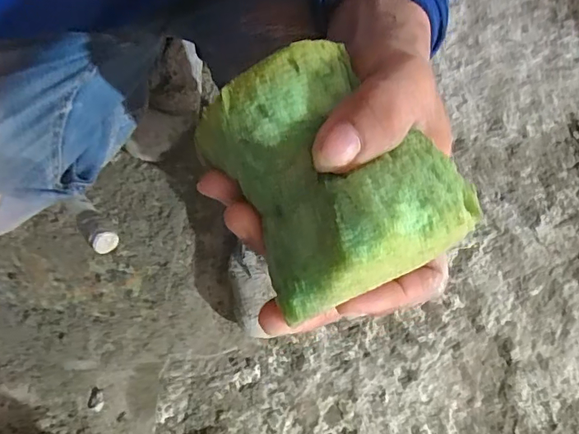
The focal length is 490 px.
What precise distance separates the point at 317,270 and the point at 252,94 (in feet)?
0.231

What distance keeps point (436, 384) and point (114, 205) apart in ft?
1.776

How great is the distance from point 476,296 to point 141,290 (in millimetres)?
498

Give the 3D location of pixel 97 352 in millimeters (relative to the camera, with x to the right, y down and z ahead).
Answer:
(-268, 189, 697)

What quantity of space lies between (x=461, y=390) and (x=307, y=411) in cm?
22.4

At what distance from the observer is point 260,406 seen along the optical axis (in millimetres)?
679

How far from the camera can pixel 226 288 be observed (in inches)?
28.12

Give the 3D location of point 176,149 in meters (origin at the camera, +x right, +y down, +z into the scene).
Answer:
(-0.172, -0.104, 0.755)

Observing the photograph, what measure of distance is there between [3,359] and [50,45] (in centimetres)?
46.7

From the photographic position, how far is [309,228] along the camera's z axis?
0.552 ft

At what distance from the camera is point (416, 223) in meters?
0.156

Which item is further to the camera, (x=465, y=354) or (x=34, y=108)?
(x=465, y=354)

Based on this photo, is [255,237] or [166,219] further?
[166,219]

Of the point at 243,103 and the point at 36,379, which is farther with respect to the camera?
the point at 36,379

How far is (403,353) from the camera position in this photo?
694 millimetres

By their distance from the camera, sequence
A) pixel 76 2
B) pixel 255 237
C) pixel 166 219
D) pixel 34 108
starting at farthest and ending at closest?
pixel 166 219 → pixel 34 108 → pixel 76 2 → pixel 255 237

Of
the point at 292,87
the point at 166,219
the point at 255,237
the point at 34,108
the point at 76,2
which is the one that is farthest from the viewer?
the point at 166,219

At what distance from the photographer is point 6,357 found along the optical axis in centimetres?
69.4

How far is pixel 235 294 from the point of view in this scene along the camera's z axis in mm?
671

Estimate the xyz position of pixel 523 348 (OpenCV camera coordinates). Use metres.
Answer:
(0.341, 0.193, 0.692)

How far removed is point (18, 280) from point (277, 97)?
0.678m

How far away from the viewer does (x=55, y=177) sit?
1.595 ft

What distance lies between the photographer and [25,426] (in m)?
0.665
